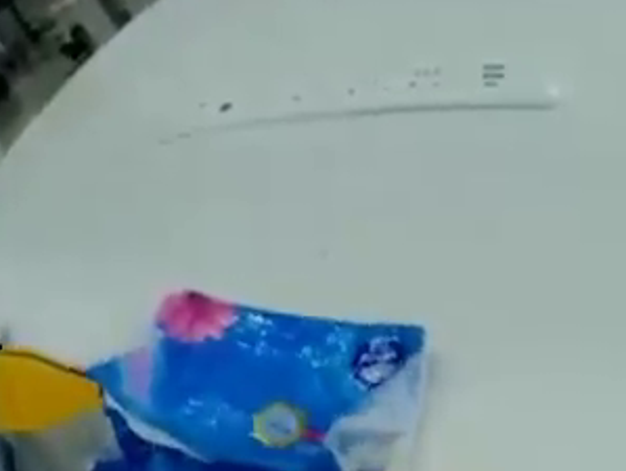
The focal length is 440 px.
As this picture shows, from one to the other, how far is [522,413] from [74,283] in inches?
11.01

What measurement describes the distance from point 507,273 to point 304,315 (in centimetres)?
8.8

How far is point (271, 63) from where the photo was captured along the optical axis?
0.37m

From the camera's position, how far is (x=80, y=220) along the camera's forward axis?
328mm

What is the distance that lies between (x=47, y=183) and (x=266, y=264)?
338 mm

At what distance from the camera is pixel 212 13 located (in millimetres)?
572

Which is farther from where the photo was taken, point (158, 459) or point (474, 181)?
point (474, 181)

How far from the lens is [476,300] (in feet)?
0.55

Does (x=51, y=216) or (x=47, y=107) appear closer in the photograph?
(x=51, y=216)

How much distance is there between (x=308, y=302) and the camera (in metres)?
0.20

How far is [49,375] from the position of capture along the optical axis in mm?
141

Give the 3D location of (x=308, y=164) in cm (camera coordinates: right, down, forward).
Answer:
(-0.2, -4.2, 25.9)

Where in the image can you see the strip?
(367,103)

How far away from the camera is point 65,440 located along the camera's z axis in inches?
7.59

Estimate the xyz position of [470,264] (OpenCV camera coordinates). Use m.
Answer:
(0.066, 0.012, 0.178)

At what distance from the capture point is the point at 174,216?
0.28m

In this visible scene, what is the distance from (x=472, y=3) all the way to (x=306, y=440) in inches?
14.31

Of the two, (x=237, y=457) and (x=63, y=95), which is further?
(x=63, y=95)
